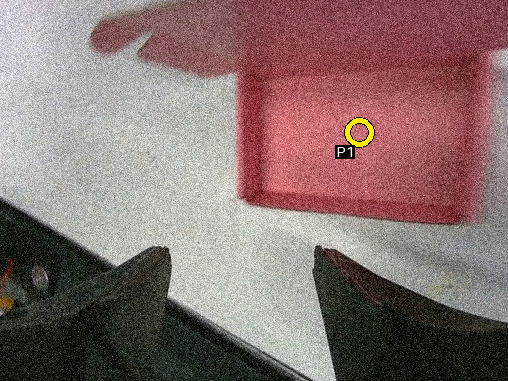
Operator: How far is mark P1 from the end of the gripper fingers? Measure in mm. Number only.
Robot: 106
